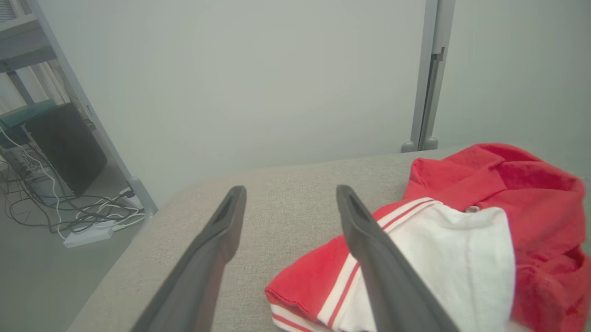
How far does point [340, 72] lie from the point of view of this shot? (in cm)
It's 61.3 cm away.
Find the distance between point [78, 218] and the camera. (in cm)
Somewhere near 104.8 cm.
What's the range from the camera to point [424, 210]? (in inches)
About 8.1 in from the camera.
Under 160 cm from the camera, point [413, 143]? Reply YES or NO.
YES
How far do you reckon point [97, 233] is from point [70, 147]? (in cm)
Around 80.2 cm, point to point.
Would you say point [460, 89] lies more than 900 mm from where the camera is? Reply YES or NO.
NO
